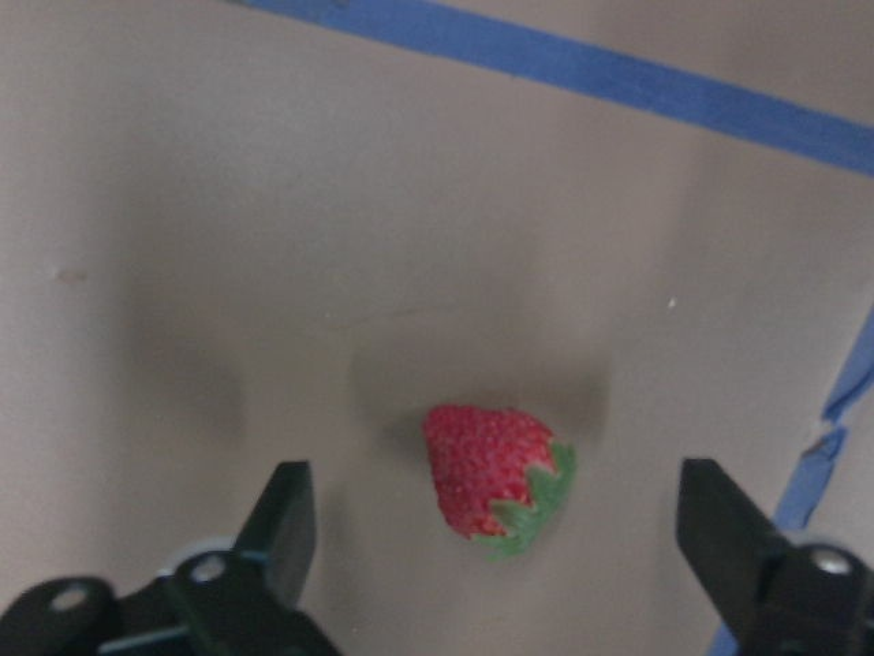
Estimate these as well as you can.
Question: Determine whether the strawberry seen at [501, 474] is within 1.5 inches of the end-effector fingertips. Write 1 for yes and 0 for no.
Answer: 1

